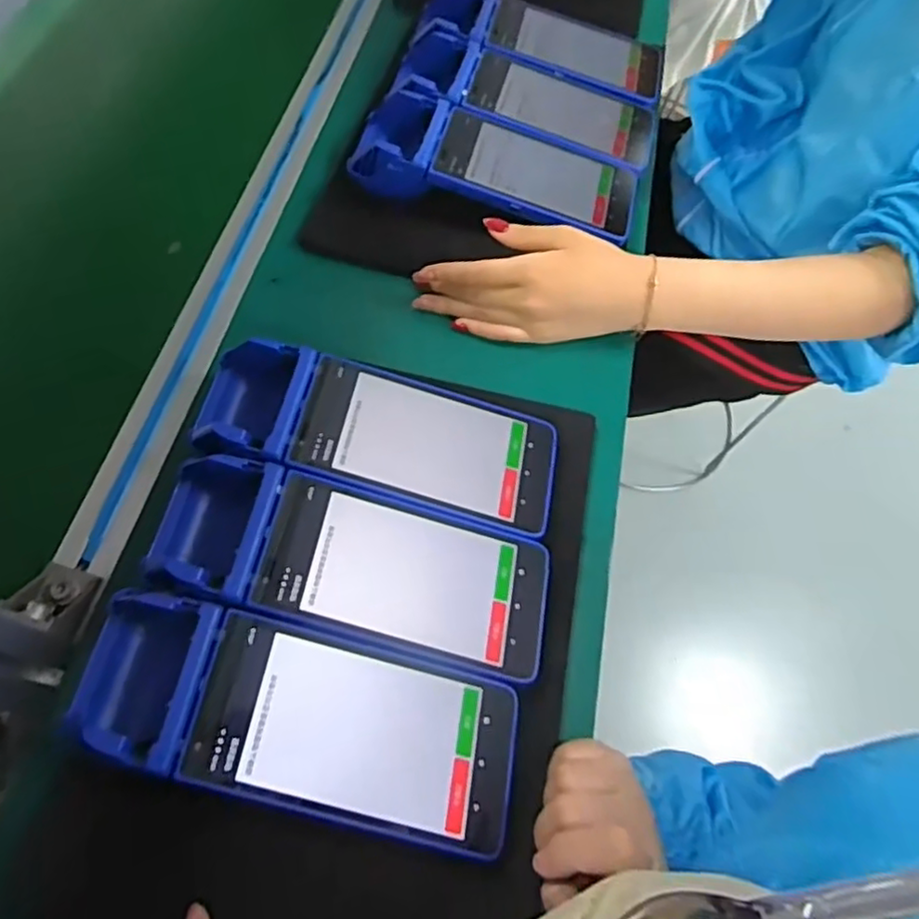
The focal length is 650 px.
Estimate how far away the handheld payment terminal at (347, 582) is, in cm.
37.5
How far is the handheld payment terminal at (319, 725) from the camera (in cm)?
32.6
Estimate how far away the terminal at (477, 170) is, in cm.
53.1
